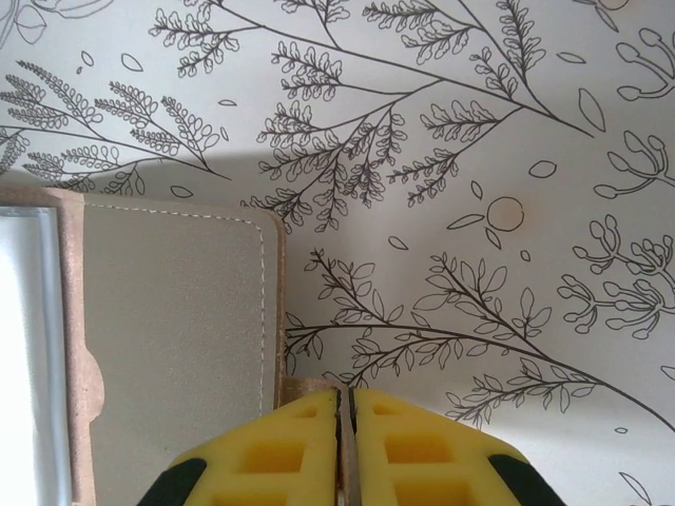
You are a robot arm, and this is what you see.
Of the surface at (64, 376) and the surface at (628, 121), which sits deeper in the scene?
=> The surface at (64, 376).
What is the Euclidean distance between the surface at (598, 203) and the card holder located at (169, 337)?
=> ~11.4 cm.
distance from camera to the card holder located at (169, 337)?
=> ~10.9 cm.
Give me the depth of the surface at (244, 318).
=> ~10.3 cm.
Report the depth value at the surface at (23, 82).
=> ~11.6 cm.
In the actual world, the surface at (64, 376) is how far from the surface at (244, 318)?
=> ~6.3 cm.
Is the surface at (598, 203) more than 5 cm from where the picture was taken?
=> Yes.
